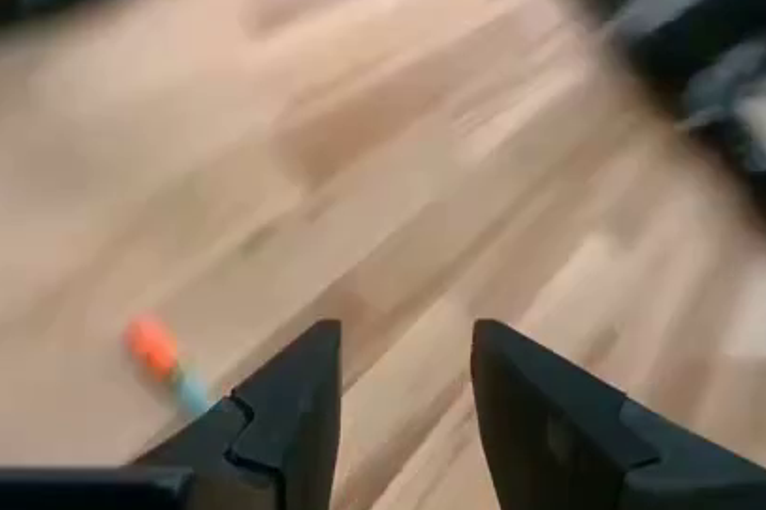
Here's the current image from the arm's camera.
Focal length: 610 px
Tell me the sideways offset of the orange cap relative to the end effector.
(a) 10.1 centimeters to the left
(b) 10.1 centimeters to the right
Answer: (a)
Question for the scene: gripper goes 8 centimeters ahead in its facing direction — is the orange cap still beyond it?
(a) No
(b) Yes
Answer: (b)
